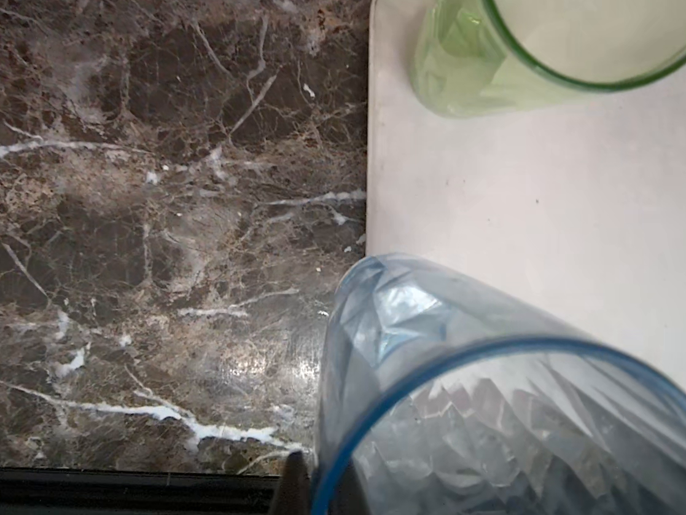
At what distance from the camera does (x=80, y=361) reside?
279 millimetres

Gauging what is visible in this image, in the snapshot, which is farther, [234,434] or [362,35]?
[234,434]

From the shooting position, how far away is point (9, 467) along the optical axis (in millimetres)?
287

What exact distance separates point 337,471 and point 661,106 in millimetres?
308

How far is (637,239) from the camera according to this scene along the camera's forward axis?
0.287 metres

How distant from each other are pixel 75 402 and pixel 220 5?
0.268 m

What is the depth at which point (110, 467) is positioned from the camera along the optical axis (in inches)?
11.49

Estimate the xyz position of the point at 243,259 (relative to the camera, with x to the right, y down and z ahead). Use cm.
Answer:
(-6.8, 0.0, 27.5)

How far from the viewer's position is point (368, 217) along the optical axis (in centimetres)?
27.2

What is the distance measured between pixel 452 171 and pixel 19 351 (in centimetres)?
31.4

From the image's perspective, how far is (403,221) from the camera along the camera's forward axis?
0.901 ft

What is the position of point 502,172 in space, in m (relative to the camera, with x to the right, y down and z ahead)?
(0.102, -0.052, 0.274)

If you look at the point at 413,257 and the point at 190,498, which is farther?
the point at 190,498

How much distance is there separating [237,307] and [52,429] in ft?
0.510

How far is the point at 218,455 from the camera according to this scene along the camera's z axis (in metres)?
0.295

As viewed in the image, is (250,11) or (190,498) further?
(190,498)

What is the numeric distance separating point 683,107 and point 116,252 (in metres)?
0.379

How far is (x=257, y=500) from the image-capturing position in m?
0.303

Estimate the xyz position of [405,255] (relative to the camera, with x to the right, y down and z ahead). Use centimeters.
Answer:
(4.0, -0.2, 27.8)

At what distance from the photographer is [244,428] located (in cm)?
29.3
